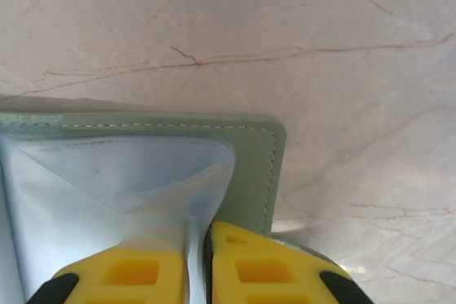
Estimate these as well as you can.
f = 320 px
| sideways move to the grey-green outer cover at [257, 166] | Right by 1.7 centimeters. |
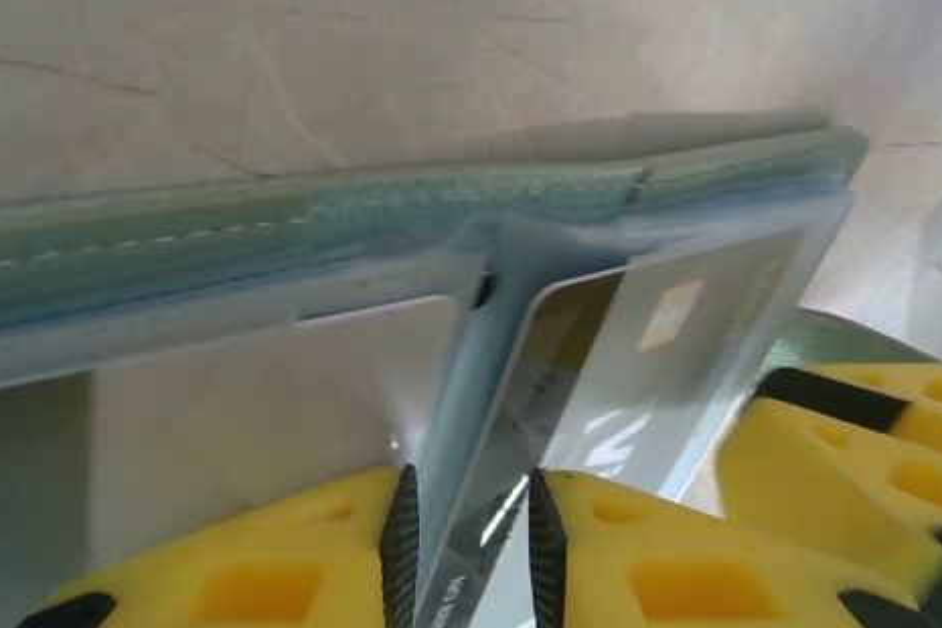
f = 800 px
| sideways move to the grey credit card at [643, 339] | Right by 2.3 centimeters. |
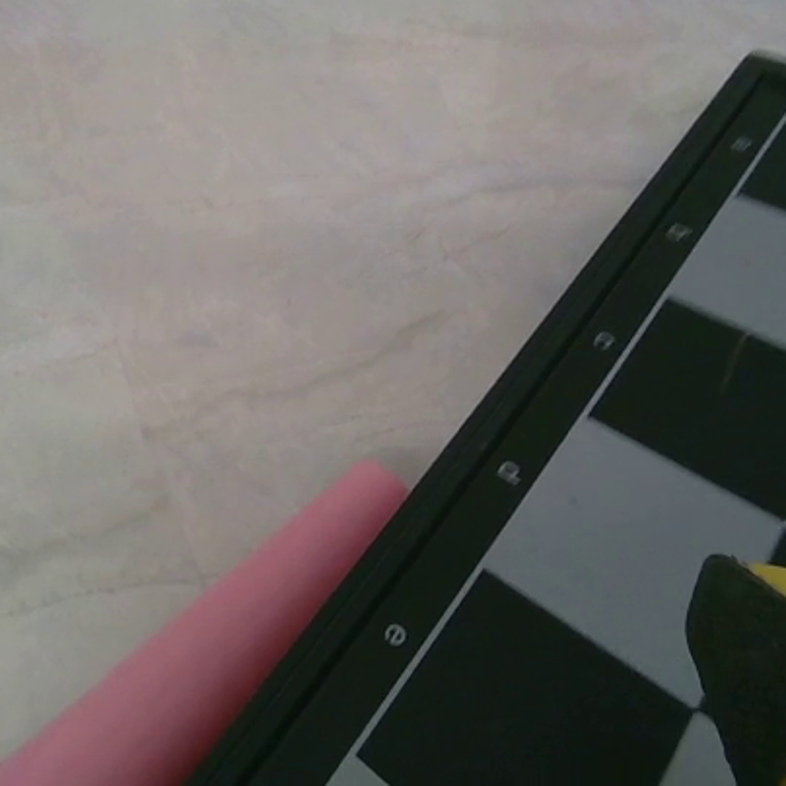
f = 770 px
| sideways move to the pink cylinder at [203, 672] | Left by 2.2 centimeters. |
